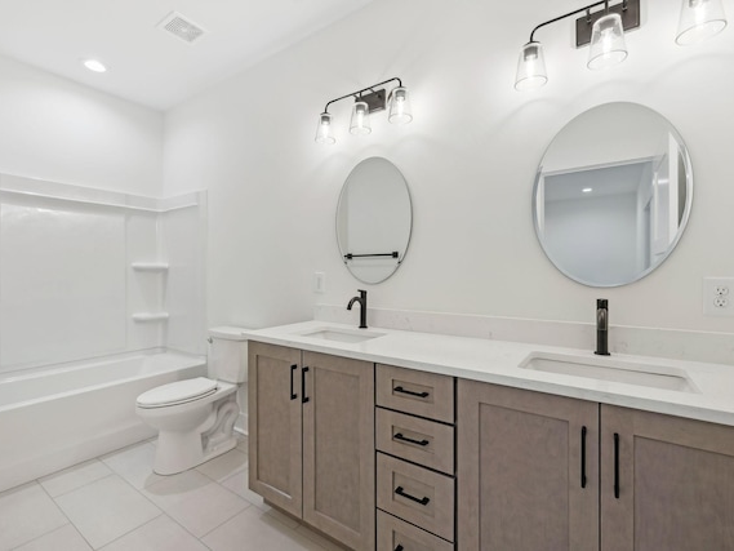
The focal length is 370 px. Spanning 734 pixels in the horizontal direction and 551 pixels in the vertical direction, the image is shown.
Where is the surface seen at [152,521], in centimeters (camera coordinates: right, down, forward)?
(-105, 121, 176)

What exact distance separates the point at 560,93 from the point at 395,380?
1.37 m

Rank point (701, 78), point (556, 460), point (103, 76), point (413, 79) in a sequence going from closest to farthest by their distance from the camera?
point (556, 460) → point (701, 78) → point (413, 79) → point (103, 76)

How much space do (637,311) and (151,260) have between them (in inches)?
143

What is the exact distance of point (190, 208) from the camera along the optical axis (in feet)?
10.5

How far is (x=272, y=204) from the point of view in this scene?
263cm

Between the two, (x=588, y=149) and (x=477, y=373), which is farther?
(x=588, y=149)

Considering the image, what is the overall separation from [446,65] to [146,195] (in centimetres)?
288

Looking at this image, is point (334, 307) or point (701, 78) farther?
point (334, 307)

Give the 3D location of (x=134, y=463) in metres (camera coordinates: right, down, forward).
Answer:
(-1.50, 1.21, 2.31)

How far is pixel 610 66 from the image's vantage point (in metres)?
1.49

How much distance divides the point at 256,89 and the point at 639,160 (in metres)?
2.45

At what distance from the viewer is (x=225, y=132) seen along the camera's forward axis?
293 centimetres

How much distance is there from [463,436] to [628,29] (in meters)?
1.62

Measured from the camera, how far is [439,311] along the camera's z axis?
1.90 metres

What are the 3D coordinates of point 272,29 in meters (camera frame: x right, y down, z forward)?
(-0.61, -1.58, 2.35)

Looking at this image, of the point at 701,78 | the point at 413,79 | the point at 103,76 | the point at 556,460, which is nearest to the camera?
the point at 556,460

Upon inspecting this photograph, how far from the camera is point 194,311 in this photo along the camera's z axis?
10.3 ft

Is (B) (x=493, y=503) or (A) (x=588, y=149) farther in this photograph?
(A) (x=588, y=149)

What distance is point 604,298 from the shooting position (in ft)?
4.91

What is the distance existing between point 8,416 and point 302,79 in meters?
2.70

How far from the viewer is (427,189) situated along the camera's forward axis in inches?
76.6

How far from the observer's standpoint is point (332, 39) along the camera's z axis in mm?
2299
